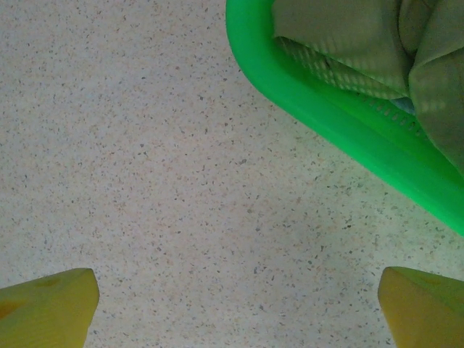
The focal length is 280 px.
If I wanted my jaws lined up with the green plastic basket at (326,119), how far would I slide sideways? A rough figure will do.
Probably 2 in to the right.
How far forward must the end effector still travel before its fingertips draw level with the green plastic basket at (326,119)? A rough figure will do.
Roughly 3 in.
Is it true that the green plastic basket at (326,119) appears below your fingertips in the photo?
No.
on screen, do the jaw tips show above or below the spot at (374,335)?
In the frame, the jaw tips are above the spot at (374,335).
